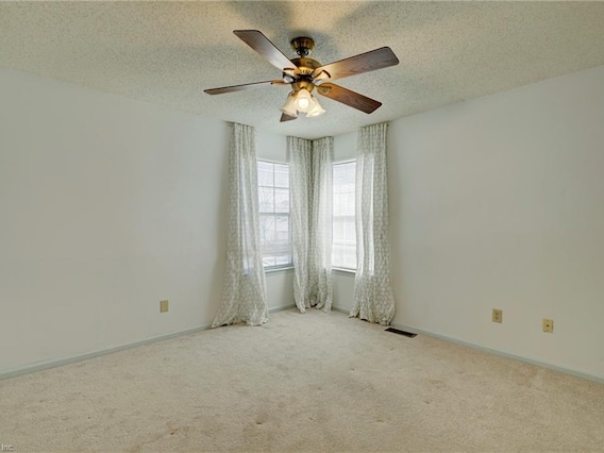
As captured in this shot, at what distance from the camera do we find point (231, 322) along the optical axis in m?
3.91

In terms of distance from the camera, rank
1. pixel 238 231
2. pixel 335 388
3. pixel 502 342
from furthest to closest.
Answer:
pixel 238 231 → pixel 502 342 → pixel 335 388

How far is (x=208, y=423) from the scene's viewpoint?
2.07 meters

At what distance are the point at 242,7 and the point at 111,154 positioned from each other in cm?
198

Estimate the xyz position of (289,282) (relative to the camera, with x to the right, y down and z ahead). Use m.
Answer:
(-0.16, 0.75, 4.57)

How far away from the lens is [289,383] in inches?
99.7

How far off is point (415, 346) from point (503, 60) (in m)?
2.49

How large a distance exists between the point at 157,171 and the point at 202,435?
95.1 inches

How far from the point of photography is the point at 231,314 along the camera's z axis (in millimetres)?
3900

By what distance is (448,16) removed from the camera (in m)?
1.84

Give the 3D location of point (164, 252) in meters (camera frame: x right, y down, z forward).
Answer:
(-1.38, 0.26, 3.48)

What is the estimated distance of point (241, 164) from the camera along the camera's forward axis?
3.93 meters

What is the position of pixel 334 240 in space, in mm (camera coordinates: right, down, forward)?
(442, 192, 4547)

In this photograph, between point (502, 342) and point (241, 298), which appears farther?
point (241, 298)

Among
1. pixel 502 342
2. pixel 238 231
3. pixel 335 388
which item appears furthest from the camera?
pixel 238 231

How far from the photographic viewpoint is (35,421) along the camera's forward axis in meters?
2.12

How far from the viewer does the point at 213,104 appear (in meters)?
3.31

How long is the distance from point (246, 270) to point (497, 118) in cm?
298

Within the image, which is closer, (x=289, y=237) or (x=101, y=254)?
(x=101, y=254)

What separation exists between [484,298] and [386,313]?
1.06 meters

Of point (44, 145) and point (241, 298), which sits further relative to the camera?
point (241, 298)

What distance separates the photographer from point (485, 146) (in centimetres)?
304

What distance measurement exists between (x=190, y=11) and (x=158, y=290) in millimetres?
2549
